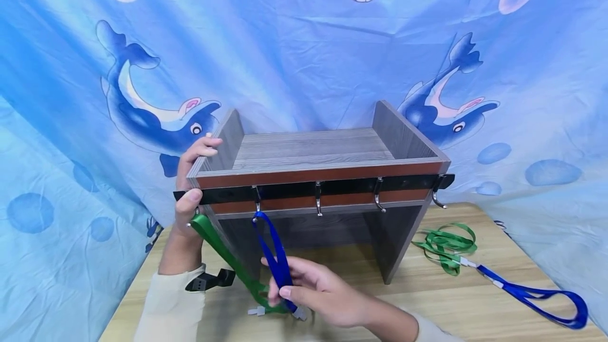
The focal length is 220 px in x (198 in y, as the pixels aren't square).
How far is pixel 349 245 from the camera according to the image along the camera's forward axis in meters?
0.61

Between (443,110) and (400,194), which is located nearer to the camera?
(400,194)

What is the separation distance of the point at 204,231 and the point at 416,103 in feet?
1.61

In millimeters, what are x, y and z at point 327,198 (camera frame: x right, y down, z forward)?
(29, 49, 349)

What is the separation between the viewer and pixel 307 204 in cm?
31.7

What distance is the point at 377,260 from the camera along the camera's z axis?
22.18 inches

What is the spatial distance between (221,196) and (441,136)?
0.52 m

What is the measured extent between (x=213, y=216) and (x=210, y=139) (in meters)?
0.12

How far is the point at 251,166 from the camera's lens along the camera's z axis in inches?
15.70

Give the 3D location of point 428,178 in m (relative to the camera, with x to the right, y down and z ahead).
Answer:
(0.172, 0.013, 0.320)

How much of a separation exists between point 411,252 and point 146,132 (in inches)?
27.97

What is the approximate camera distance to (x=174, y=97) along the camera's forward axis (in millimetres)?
437

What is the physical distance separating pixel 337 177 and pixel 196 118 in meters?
0.37

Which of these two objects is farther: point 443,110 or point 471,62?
point 443,110

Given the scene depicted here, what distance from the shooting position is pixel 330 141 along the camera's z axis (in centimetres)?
47.6

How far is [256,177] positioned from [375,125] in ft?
1.12

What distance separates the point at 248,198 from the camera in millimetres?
283

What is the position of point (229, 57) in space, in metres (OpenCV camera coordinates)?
(-0.146, -0.230, 0.405)

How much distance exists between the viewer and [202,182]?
0.870ft

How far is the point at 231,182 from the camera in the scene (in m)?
0.27
